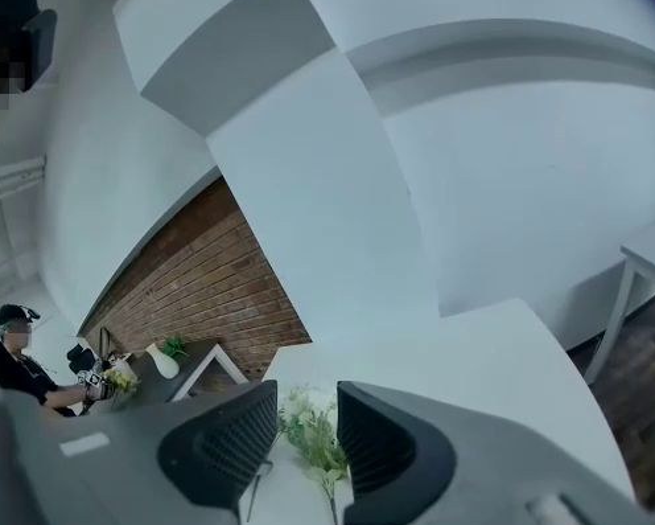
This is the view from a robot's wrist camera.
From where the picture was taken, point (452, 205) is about 57.9 cm away.
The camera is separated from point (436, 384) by 36.7 cm.
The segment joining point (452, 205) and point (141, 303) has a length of 188.6 cm.
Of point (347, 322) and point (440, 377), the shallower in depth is point (440, 377).
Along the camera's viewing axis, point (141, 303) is 109.0 cm out.
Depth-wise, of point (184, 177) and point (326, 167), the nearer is point (326, 167).
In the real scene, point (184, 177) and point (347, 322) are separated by 72.1 cm, point to point.
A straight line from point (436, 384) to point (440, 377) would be 1.9 cm long.
